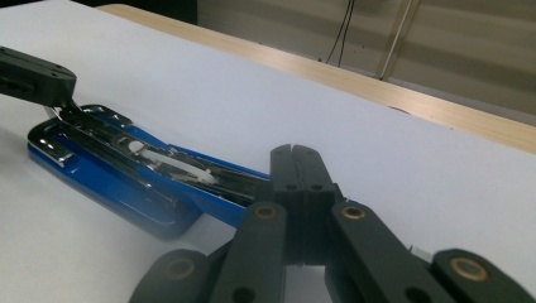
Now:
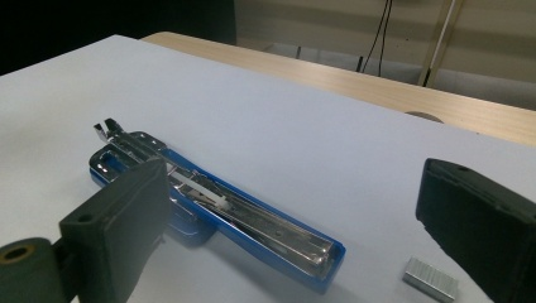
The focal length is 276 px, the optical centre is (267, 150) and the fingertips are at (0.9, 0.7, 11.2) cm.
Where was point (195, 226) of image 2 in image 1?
[173, 214]
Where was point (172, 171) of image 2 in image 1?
[143, 149]
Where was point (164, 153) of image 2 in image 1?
[130, 131]
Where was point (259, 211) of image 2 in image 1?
[253, 178]
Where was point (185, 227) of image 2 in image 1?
[161, 216]
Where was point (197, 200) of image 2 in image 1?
[176, 179]
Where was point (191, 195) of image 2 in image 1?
[168, 174]
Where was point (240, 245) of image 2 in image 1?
[231, 222]
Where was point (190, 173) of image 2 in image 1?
[166, 152]
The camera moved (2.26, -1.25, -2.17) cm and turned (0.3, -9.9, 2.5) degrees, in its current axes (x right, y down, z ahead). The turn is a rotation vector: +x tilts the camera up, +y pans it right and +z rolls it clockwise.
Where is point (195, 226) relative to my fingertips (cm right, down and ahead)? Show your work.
Same point in image 1: (173, 214)
Lens distortion: small
Corrected for the turn = (173, 214) rotated by (-0.3, 9.9, -2.5) degrees = (226, 216)
Disparity in x = 226 - 195 = 31 px
Pixels from centre = 226 - 267 = -41 px
Depth = (focal length * move right - pixels from centre * move ahead) / disparity = (276 * 2.26 - (-41) * (-2.17)) / 31 = (623.76 - 88.97) / 31 = 534.79 / 31 = 17.3 cm
Right of the camera = (x - centre x) * depth / focal length = (195 - 267) * 17.3 / 276 = -4.5 cm
Down from the camera = (y - centre y) * depth / focal length = (226 - 150) * 17.3 / 276 = 4.8 cm
Offset = (right, down, depth) - fingertips = (-4.5, 4.8, 17.3) - (0.9, 0.7, 11.2) = (-5.4, 4.1, 6.1) cm
Between the fingers? no
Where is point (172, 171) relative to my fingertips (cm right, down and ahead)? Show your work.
Same point in image 1: (143, 149)
Lens distortion: small
Corrected for the turn = (143, 149) rotated by (-0.3, 9.9, -2.5) degrees = (197, 155)
Disparity in x = 197 - 172 = 25 px
Pixels from centre = 197 - 267 = -70 px
Depth = (focal length * move right - pixels from centre * move ahead) / disparity = (276 * 2.26 - (-70) * (-2.17)) / 25 = (623.76 - 151.9) / 25 = 471.86 / 25 = 18.9 cm
Right of the camera = (x - centre x) * depth / focal length = (172 - 267) * 18.9 / 276 = -6.5 cm
Down from the camera = (y - centre y) * depth / focal length = (171 - 150) * 18.9 / 276 = 1.4 cm
Offset = (right, down, depth) - fingertips = (-6.5, 1.4, 18.9) - (0.9, 0.7, 11.2) = (-7.4, 0.7, 7.7) cm
Between the fingers? no
